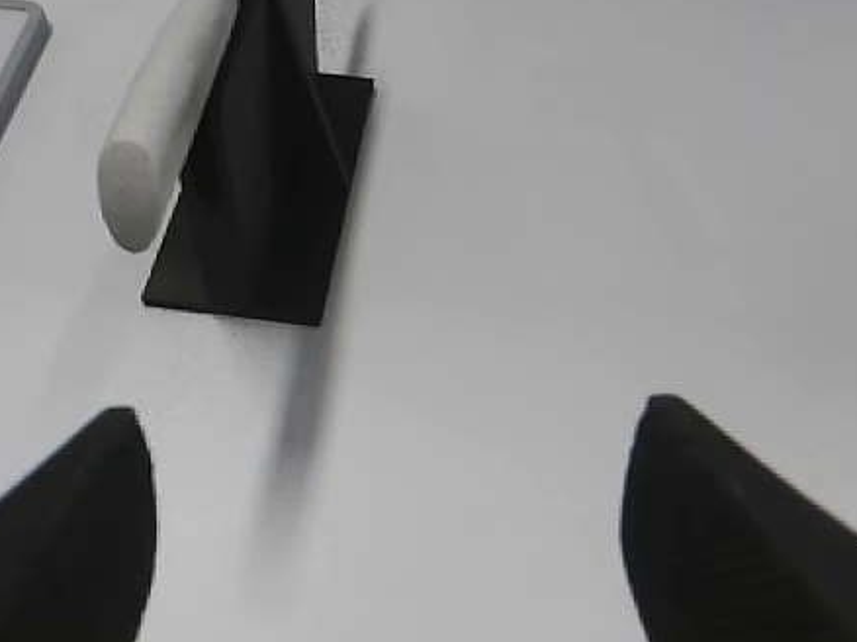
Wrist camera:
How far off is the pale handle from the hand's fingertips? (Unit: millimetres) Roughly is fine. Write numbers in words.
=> one hundred ninety-five millimetres
